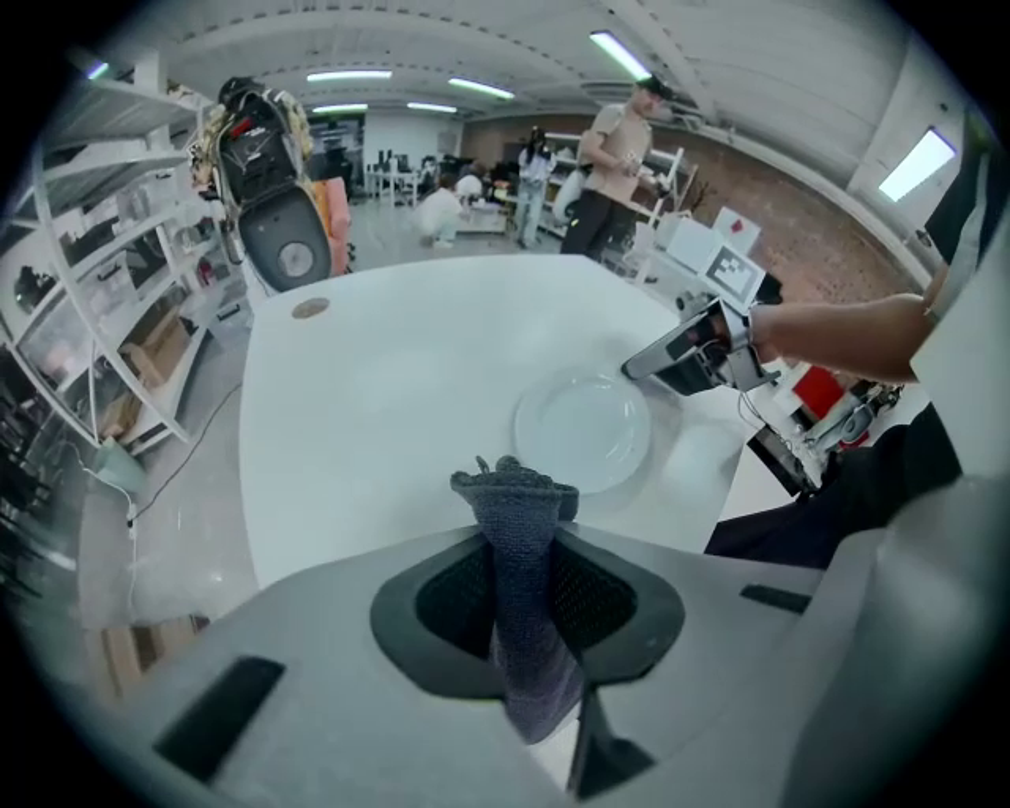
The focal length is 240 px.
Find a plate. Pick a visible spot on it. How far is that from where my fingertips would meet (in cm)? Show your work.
Where the fingertips would meet: pixel (529, 512), depth ~ 11.0 cm
Plate: pixel (584, 455), depth ~ 21.2 cm
Forward = object depth - fingertip depth = 21.2 - 11.0 = 10.2 cm
Right of the fingertips ~ 5.7 cm
Down from the fingertips ~ -0.5 cm
Total distance = sqrt(forward**2 + right**2 + down**2) = sqrt(10.2**2 + 5.7**2 + (-0.5)**2) = 11.7 cm
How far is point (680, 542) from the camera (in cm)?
18.1
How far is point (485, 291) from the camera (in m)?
0.40
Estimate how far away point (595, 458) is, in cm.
21.1
